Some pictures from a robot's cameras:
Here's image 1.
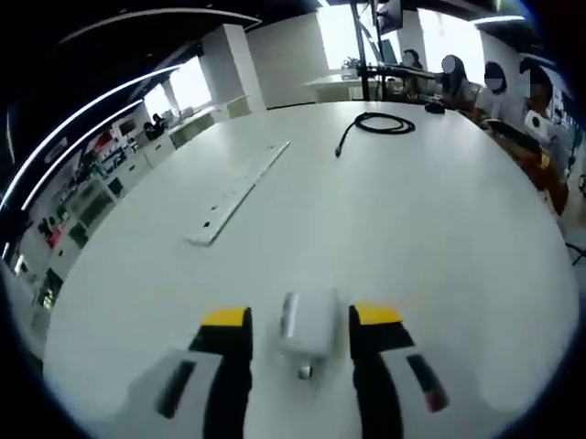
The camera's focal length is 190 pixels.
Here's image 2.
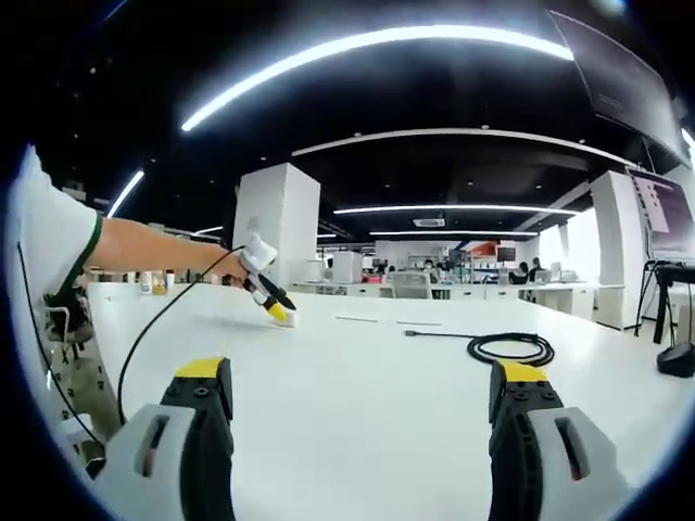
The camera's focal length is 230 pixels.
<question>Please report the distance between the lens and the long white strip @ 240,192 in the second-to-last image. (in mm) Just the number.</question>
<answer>295</answer>
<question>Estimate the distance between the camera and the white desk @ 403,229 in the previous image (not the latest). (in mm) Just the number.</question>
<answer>180</answer>
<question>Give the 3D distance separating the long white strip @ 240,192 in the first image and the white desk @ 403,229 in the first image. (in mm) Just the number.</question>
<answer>237</answer>
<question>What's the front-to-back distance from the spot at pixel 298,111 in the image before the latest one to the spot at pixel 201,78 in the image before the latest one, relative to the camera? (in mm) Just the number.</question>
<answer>3258</answer>
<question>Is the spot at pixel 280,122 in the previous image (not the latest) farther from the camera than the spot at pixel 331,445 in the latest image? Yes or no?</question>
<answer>Yes.</answer>
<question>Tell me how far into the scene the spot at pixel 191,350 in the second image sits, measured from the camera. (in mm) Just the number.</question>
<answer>275</answer>
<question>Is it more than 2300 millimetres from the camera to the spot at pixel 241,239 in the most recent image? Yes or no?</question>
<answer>Yes.</answer>
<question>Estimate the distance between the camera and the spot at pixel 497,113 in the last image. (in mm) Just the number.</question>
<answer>2011</answer>
